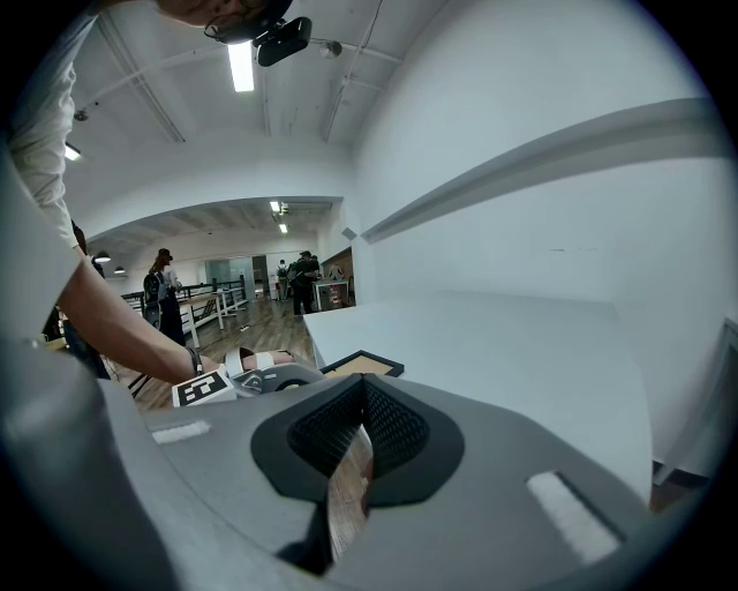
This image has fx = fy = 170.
the surface at <221, 241> camera range - 4.1 m.
straight-line distance the surface at <404, 139> to the surface at <520, 208> - 1.1 m.
proximity winner the surface at <404, 139> vs the surface at <217, 351> - The surface at <404, 139>.
farthest of the surface at <520, 208> and the surface at <247, 150> - The surface at <247, 150>.
the surface at <290, 242> depth value - 4.8 m.
the surface at <217, 351> ↔ the surface at <290, 242> distance - 3.7 m.
3D distance between the surface at <446, 380> and the surface at <247, 150> - 3.2 m.
